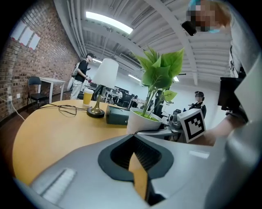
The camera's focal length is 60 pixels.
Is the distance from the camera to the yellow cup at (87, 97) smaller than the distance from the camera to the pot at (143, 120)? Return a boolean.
false
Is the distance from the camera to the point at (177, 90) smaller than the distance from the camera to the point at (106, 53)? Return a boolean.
false
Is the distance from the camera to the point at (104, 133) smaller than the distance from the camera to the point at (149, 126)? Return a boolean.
false
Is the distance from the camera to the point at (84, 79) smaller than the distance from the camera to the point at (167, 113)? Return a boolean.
true
